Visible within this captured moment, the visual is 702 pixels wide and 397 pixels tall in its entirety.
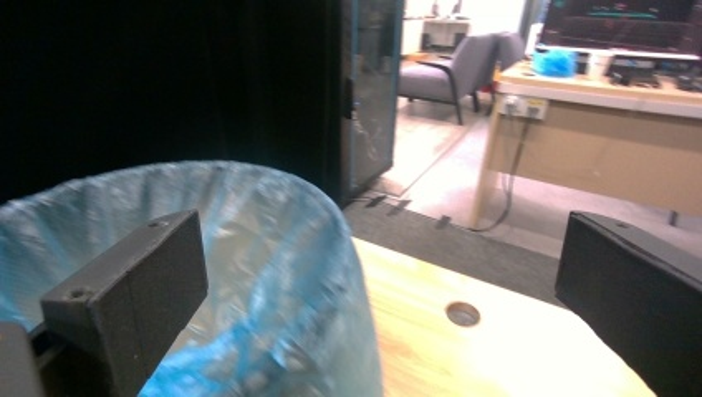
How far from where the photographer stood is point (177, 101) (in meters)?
1.309

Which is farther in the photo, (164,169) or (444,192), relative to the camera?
(444,192)

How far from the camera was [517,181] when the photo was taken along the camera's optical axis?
7.475 ft

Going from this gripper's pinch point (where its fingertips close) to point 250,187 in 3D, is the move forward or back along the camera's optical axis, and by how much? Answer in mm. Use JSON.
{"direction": "forward", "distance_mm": 161}

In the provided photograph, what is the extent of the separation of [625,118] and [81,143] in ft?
5.975

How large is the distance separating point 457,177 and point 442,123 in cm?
116.0

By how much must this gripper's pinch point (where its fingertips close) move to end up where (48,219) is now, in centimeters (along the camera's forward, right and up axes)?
(13.6, -21.8, -0.8)

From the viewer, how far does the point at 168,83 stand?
4.111 feet

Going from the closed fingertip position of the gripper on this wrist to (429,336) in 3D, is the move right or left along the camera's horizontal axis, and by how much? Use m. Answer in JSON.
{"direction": "right", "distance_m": 0.098}

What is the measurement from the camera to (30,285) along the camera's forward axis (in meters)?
0.238

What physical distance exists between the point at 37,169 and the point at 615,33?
2.194m

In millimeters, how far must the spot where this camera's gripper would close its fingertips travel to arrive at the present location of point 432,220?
1805

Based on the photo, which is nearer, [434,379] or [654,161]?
[434,379]

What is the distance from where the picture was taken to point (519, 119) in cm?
146.5

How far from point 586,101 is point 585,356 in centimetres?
118.2

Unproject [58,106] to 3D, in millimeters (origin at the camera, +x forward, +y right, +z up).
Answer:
(1007, -821, 259)

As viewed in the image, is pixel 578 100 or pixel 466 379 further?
pixel 578 100

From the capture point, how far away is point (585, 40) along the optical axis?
5.221ft

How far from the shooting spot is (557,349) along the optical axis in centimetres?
46.2

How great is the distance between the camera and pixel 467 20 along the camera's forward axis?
168.71 inches

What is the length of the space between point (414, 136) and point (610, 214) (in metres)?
1.499

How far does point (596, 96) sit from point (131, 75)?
1.605 m

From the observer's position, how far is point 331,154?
163.6cm

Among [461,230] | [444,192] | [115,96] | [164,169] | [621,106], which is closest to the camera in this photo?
[164,169]

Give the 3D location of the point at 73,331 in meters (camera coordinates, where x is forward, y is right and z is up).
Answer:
(0.056, -0.043, -0.021)

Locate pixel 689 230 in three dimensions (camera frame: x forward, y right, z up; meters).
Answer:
(1.812, 1.722, -0.165)

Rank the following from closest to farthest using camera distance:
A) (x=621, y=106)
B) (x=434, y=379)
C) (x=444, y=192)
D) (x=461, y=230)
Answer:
(x=434, y=379) → (x=621, y=106) → (x=461, y=230) → (x=444, y=192)
